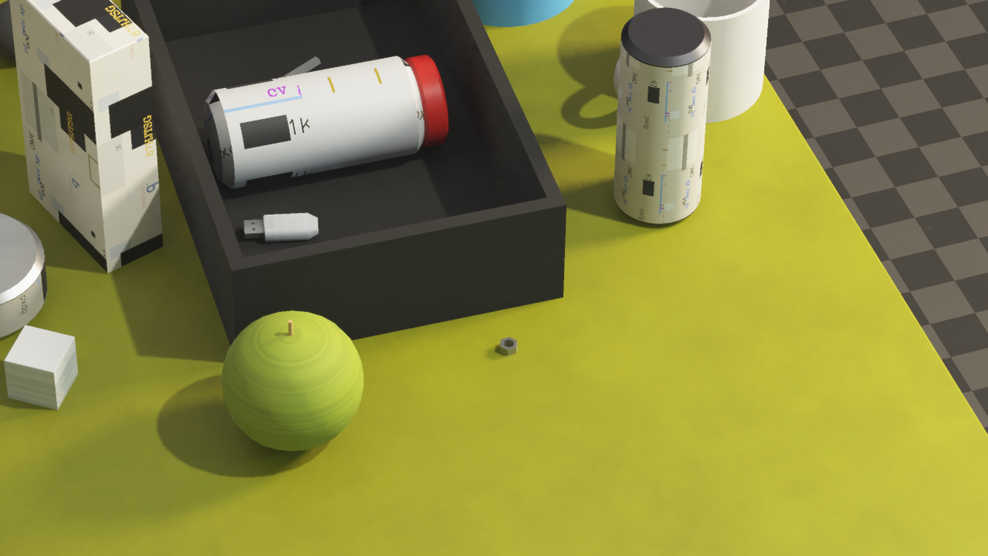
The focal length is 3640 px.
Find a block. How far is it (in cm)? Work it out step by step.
Location: (41, 367)
Edge pixels: (32, 403), (49, 330)
Size in pixels = √((49 - 32)² + (403 - 330)²) = 75 px
Real size ≈ 4.3 cm
Depth = focal length × real size / size in pixels = 3640 × 4.3 / 75 = 208.7 cm
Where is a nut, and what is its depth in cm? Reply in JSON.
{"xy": [508, 343], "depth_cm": 213.6}
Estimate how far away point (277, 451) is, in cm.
207.4
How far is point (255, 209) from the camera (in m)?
2.215
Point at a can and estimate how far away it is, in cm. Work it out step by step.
Location: (661, 115)
Edge pixels: (617, 113), (705, 118)
Size in pixels = √((705 - 617)² + (118 - 113)²) = 88 px
Real size ≈ 5.2 cm
Depth = focal length × real size / size in pixels = 3640 × 5.2 / 88 = 215.1 cm
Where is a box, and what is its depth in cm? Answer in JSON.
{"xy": [89, 124], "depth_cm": 210.0}
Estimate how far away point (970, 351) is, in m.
3.206
